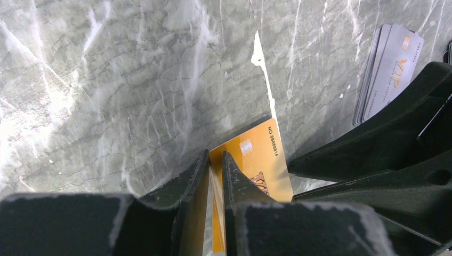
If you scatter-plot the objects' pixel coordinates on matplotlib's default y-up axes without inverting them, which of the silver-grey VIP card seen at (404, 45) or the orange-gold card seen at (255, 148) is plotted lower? the silver-grey VIP card
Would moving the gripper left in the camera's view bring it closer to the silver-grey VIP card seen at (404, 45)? no
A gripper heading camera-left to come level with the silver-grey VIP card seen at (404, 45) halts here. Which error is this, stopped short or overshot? overshot
